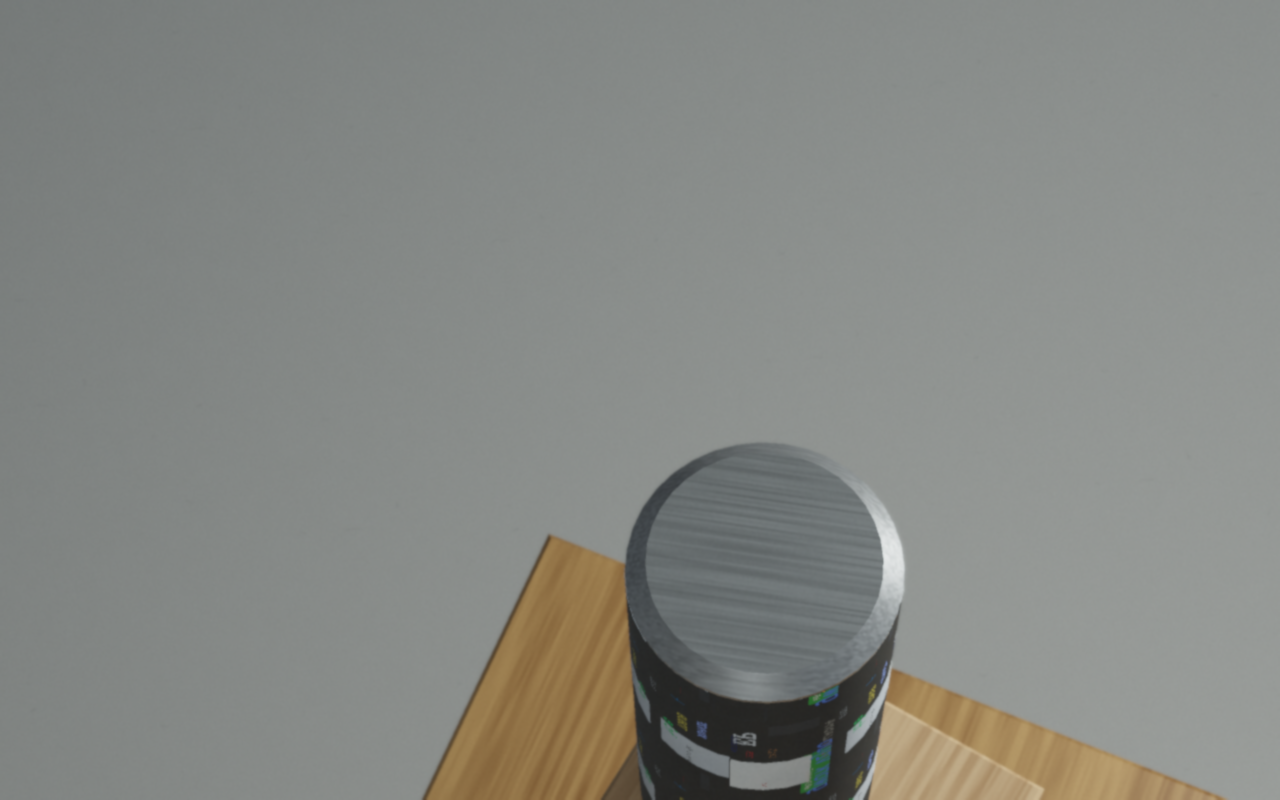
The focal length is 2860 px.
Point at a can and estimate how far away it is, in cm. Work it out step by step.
Pixel: (761, 627)
Edges: (628, 621), (898, 621)
Size in the image = 898 - 628 = 270 px
Physical size ≈ 5.1 cm
Distance from the camera = focal length * physical size / size in the image = 2860 * 5.1 / 270 = 54.0 cm
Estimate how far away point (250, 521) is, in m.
1.654
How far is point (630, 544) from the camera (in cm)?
54.5
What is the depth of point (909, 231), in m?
1.726
